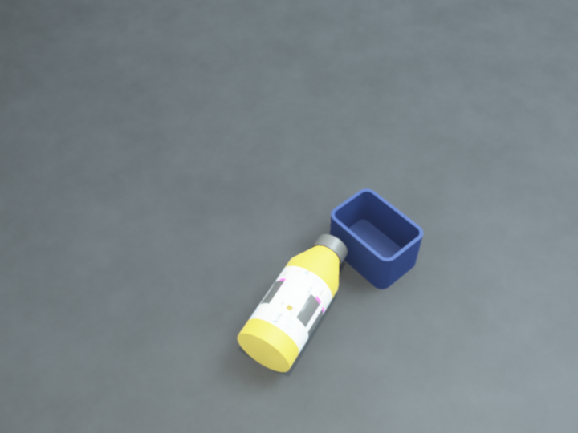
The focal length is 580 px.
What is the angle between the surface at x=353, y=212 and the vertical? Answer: 0°.
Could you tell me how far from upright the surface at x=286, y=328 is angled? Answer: 62°.
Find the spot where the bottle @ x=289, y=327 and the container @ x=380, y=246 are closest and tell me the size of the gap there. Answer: 0.5cm.
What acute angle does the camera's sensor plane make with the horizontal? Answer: 39°.
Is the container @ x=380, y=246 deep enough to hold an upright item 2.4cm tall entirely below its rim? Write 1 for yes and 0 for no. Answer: 1
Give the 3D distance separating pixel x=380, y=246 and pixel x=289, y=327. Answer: 14.4cm.
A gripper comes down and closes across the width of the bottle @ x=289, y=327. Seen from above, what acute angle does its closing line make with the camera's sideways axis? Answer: 31°.
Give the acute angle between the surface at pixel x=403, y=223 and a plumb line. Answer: 1°.
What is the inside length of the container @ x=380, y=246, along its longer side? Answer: 6.8cm.
